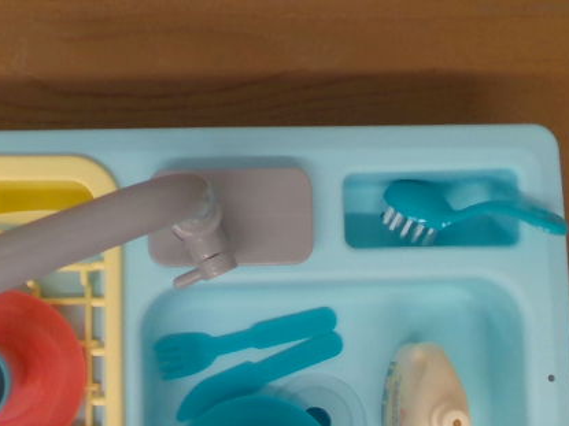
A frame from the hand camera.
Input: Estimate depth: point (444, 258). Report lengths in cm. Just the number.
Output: 44.2
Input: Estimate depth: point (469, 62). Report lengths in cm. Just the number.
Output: 55.4
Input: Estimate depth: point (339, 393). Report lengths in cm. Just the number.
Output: 49.3
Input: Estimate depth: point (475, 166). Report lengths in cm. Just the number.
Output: 45.0
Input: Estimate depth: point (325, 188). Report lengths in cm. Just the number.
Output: 43.6
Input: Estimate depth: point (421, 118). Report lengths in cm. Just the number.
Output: 54.7
